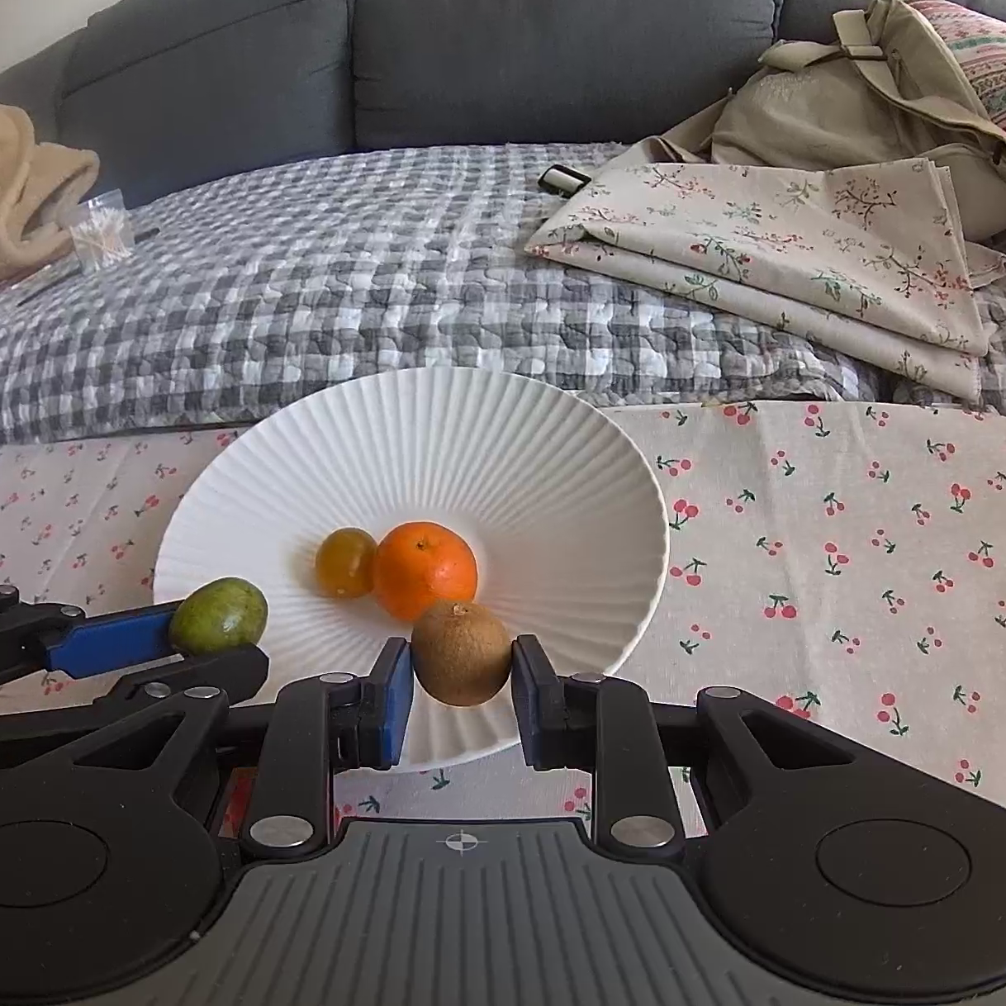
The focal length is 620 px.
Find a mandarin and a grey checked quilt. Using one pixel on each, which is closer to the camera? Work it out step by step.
Mandarin: at (423, 560), depth ~ 23.8 cm
Grey checked quilt: at (277, 284), depth ~ 40.2 cm
Depths: 23.8 < 40.2
Closer: mandarin
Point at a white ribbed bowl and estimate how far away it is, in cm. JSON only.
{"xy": [556, 504], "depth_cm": 27.1}
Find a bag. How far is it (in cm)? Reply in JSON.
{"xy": [886, 94], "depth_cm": 37.1}
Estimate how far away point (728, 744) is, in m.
0.073
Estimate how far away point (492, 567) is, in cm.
27.0
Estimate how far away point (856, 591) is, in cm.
23.2
